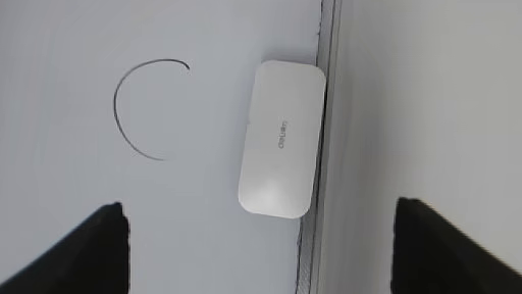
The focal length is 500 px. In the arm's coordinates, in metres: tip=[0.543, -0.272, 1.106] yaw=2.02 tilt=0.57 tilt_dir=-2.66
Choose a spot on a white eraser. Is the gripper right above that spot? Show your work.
White eraser: at (284, 123)
Spot straight below the gripper: (258, 211)
Offset right in the picture ≈ 0.022 m
Offset up in the picture ≈ 0.074 m
Picture right, in the arm's axes = (cos(yaw), sin(yaw)) = (cos(2.02), sin(2.02)) = (-0.434, 0.901)
Picture up, in the arm's axes = (-sin(yaw), cos(yaw)) = (-0.901, -0.434)
Move = offset right * picture right + offset up * picture up = 0.022 * (-0.434, 0.901) + 0.074 * (-0.901, -0.434) = (-0.076, -0.012) m
New position = tip + move = (0.543, -0.272) + (-0.076, -0.012) = (0.467, -0.284) m
Distance to move = sqrt((-0.076)^2 + (-0.012)^2) = 0.077 m
Lined up (within 0.02 m)? 0.077 >= 0.02, so no
